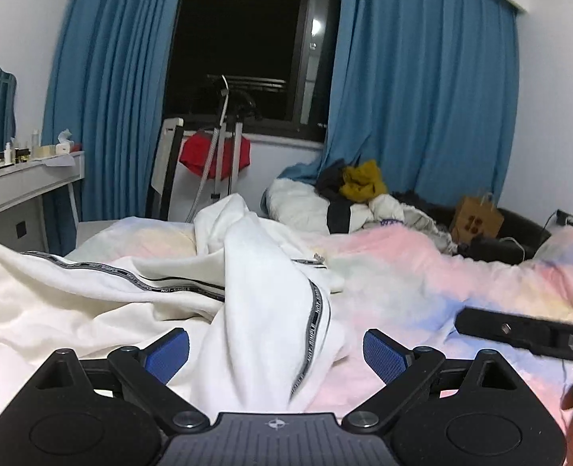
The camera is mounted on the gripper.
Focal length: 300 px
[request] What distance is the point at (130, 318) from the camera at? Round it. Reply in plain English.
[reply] From the viewpoint of this photo, the point at (130, 318) is 32 centimetres away.
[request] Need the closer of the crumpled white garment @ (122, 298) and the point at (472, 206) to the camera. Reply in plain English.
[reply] In the depth comparison of the crumpled white garment @ (122, 298) and the point at (472, 206), the closer one is the crumpled white garment @ (122, 298).
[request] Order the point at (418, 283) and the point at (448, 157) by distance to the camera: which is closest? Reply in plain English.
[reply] Between the point at (418, 283) and the point at (448, 157), the one closer to the camera is the point at (418, 283).
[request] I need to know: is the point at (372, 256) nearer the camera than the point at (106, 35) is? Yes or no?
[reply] yes
